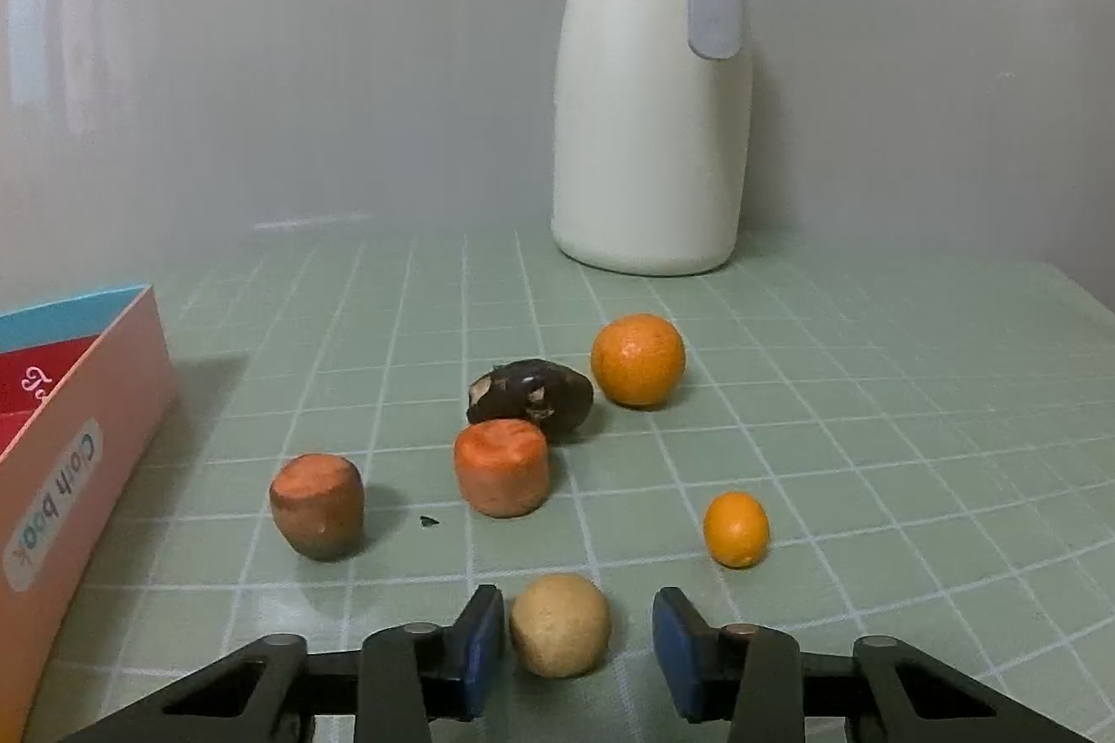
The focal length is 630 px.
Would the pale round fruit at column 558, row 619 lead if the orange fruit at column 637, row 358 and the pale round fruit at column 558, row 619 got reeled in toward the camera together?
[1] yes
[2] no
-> [1] yes
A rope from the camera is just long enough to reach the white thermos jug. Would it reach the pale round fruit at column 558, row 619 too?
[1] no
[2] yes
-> [2] yes
